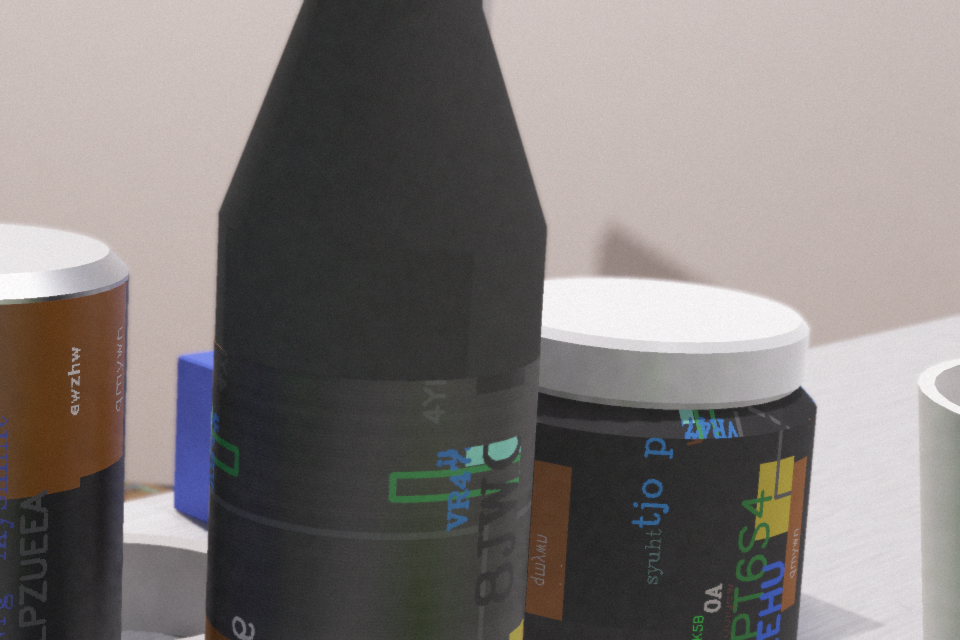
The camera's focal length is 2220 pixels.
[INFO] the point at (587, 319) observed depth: 49.4 centimetres.
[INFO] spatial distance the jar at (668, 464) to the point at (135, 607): 17.4 centimetres.
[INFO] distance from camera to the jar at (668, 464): 47.6 centimetres.
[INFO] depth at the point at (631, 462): 47.6 centimetres.
